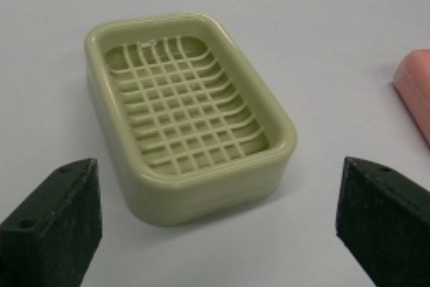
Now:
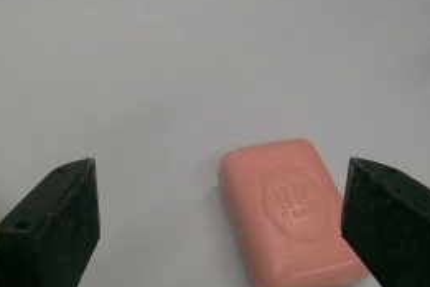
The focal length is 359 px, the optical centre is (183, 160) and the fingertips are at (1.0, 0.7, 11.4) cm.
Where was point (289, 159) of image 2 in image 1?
out of view
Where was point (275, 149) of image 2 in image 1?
out of view
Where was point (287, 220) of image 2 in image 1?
out of view
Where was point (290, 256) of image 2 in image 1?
out of view
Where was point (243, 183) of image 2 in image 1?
out of view
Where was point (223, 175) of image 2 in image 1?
[408, 66]
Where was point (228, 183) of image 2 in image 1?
[415, 71]
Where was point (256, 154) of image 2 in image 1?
out of view
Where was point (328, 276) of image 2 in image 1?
out of view
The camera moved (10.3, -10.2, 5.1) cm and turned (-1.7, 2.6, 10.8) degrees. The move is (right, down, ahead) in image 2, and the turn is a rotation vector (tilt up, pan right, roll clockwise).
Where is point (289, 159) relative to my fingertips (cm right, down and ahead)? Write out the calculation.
In image 1: out of view, so can't triangulate
Depth by eye ≈ 18.3 cm
Right of the camera = (x − centre x) × depth ÷ focal length = (289 − 183) × 18.3 ÷ 359 = 5.4 cm
Down from the camera = (y − centre y) × depth ÷ focal length = (159 − 160) × 18.3 ÷ 359 = -0.1 cm
Offset = (right, down, depth) − fingertips = (5.4, -0.1, 18.3) − (1.0, 0.7, 11.4) = (4.4, -0.8, 6.9) cm
If I closed now, would that point be between the fingertips? no
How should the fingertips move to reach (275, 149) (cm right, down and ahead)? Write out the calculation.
In image 1: out of view, so can't triangulate
Depth by eye ≈ 18.7 cm
Right of the camera = (x − centre x) × depth ÷ focal length = (275 − 183) × 18.7 ÷ 359 = 4.8 cm
Down from the camera = (y − centre y) × depth ÷ focal length = (149 − 160) × 18.7 ÷ 359 = -0.6 cm
Offset = (right, down, depth) − fingertips = (4.8, -0.6, 18.7) − (1.0, 0.7, 11.4) = (3.8, -1.3, 7.3) cm
If I closed now, would that point be between the fingertips? no
